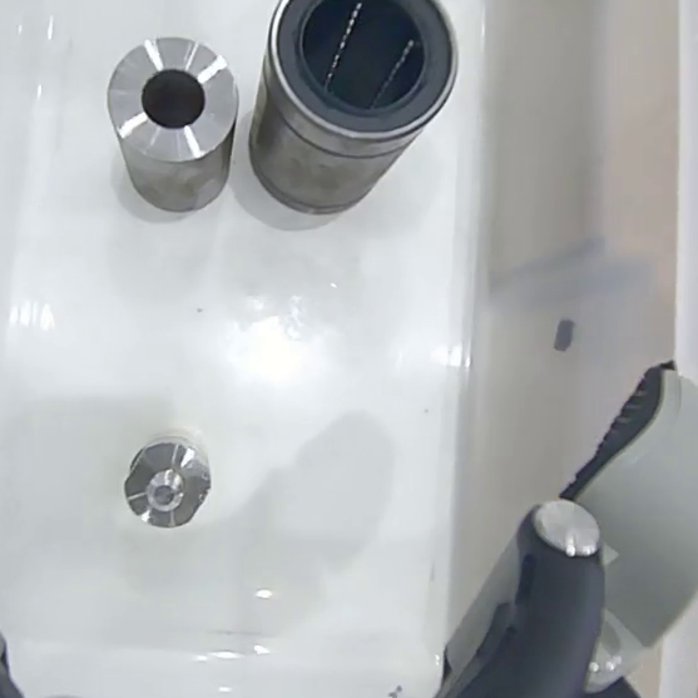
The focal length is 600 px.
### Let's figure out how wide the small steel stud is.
2.3 cm

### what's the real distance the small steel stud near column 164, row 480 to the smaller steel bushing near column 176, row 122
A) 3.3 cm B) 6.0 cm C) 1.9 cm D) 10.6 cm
D

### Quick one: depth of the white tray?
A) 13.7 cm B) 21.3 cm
A

